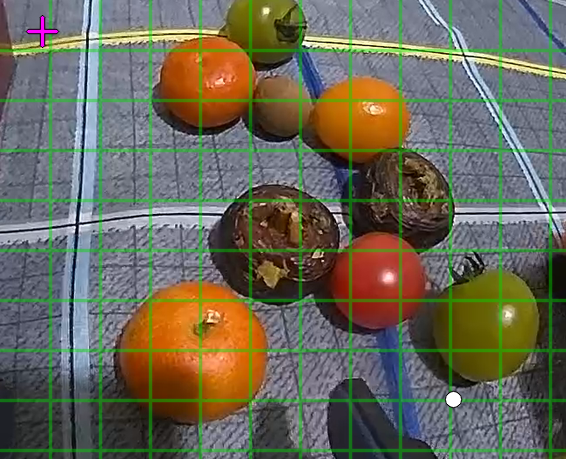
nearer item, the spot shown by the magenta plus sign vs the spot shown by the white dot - the spot shown by the white dot
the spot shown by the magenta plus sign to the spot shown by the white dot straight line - 0.247 m
